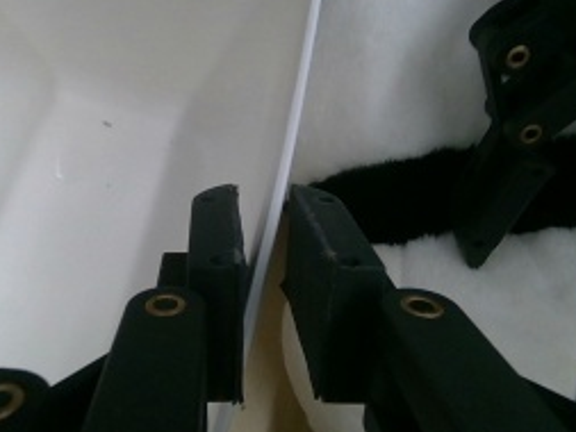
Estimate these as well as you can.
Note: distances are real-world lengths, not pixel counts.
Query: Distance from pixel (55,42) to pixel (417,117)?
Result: 0.166 m.
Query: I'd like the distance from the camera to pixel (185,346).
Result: 0.060 m.
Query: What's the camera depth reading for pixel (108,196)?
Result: 0.234 m.
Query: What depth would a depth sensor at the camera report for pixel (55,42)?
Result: 0.217 m.
